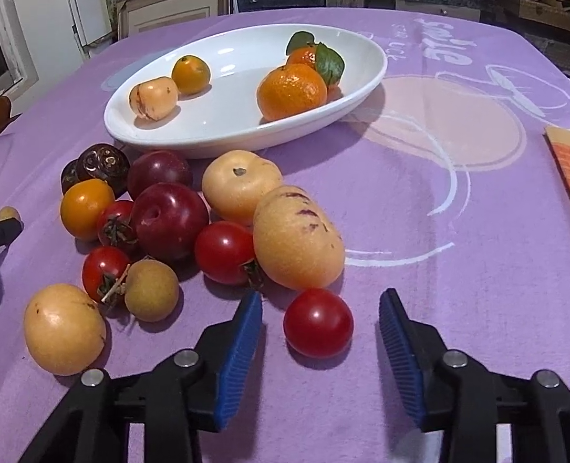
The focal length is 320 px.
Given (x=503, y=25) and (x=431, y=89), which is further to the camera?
(x=503, y=25)

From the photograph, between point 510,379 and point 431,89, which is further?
point 431,89

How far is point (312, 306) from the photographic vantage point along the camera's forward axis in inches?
4.63

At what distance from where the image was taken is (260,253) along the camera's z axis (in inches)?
5.03

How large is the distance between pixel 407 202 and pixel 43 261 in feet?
0.81

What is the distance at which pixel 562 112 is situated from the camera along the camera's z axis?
0.23 meters

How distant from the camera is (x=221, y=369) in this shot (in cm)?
7.7

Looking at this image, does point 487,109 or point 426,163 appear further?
point 487,109

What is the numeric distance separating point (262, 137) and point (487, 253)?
142 mm

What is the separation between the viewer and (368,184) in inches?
7.39

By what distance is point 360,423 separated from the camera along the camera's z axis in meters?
0.11

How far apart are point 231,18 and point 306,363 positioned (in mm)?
667

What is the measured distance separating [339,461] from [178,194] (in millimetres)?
134

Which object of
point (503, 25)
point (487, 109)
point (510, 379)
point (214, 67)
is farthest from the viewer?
point (503, 25)

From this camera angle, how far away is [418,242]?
156 millimetres

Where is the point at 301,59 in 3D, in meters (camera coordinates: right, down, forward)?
(0.010, -0.130, 0.221)

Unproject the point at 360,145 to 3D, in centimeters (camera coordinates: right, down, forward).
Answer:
(5.2, -6.0, 21.4)

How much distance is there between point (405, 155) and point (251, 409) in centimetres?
17.7

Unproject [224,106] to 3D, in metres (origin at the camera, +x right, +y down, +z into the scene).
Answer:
(-0.054, -0.106, 0.260)

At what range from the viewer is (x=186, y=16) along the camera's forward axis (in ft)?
3.76

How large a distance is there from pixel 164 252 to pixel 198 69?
0.20 metres

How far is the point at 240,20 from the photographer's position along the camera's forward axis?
0.54 metres

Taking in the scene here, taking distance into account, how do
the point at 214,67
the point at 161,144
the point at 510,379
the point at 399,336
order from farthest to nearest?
1. the point at 214,67
2. the point at 161,144
3. the point at 399,336
4. the point at 510,379
